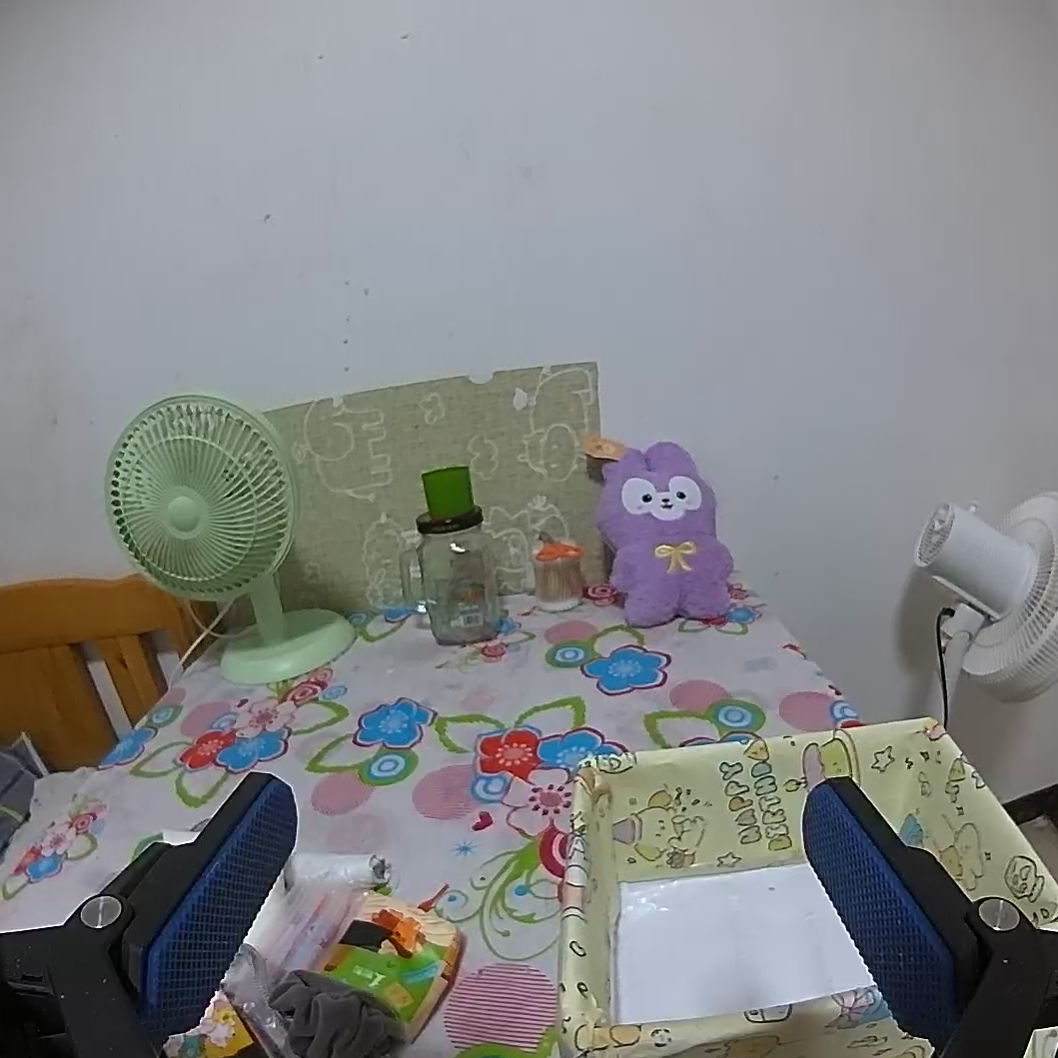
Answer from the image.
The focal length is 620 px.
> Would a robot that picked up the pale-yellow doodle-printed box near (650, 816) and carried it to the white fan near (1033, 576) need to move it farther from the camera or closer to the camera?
Farther.
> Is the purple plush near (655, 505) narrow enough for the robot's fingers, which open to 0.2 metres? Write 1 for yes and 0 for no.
1
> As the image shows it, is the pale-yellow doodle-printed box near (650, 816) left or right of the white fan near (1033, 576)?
Left.
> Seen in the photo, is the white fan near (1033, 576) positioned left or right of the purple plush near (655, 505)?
Right.
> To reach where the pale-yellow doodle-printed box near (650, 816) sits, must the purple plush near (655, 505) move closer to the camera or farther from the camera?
Closer.
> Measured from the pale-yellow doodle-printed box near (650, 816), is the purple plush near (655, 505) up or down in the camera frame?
Up.
